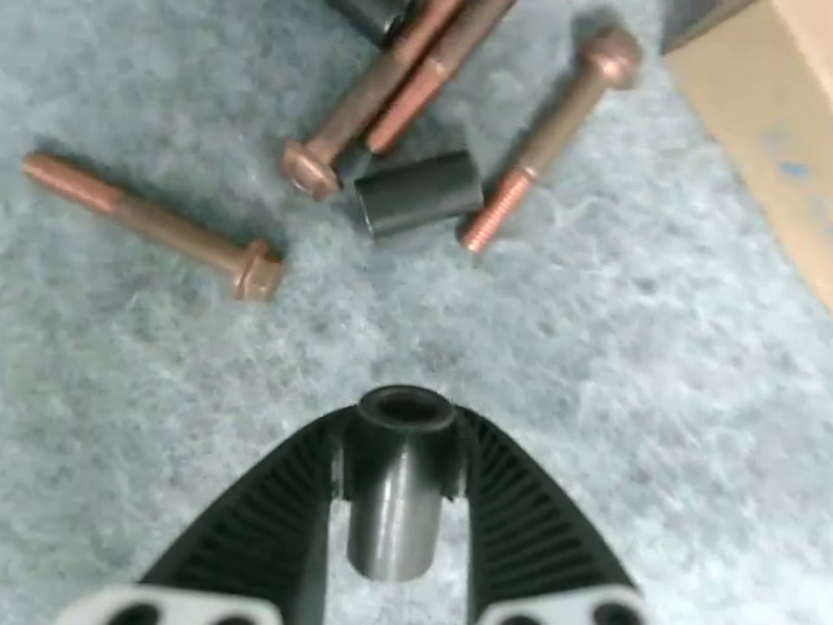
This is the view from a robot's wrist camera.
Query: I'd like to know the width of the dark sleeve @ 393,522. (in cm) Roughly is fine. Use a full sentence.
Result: The true width of the dark sleeve @ 393,522 is 2cm.
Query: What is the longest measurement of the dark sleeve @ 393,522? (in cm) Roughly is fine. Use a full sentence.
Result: The real-world length of the dark sleeve @ 393,522 comes to approximately 4cm.
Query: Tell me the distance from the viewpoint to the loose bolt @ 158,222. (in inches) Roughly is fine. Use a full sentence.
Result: From the viewpoint of this photo, the loose bolt @ 158,222 is 6in away.
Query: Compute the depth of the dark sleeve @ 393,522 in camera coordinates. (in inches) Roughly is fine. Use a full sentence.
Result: From where the picture was taken, the dark sleeve @ 393,522 is about 5in away.
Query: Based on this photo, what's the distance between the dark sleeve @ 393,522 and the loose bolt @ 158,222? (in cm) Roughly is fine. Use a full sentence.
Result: The dark sleeve @ 393,522 and the loose bolt @ 158,222 are 11cm apart.
